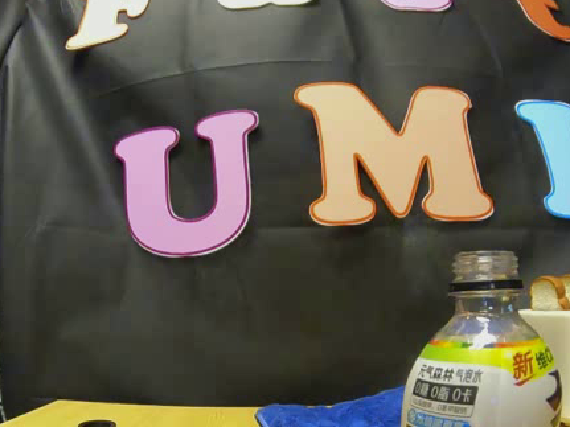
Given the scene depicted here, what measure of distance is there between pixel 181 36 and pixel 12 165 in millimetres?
492

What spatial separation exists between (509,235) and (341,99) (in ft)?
1.38

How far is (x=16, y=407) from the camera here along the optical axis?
2.044 ft

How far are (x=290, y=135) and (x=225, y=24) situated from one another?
0.38 metres

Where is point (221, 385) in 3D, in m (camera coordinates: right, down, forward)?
(-0.104, 0.331, 0.659)

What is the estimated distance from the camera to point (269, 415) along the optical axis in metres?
0.44

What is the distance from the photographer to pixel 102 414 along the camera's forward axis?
1.764 feet

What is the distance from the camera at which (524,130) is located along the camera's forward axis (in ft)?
2.53

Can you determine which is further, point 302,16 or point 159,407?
point 302,16

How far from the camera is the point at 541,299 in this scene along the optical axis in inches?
20.60

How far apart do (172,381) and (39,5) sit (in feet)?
3.85

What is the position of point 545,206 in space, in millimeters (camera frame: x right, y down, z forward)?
(506, -47, 718)

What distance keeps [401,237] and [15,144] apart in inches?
31.94

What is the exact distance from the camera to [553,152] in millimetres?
737

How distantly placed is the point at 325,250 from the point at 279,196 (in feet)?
0.44

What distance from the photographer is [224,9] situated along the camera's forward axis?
0.91 meters

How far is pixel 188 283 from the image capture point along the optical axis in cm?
71.4

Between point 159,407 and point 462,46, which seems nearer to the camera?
point 159,407

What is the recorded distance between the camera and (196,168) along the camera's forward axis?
30.70 inches

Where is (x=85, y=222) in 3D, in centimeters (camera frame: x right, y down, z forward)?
(-37.8, 0.7, 74.7)
